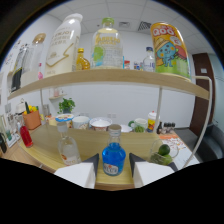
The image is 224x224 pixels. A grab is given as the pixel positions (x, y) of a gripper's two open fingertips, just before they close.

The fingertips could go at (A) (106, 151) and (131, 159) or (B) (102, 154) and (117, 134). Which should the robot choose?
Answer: B

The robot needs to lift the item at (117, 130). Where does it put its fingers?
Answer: [[99, 145], [128, 145]]

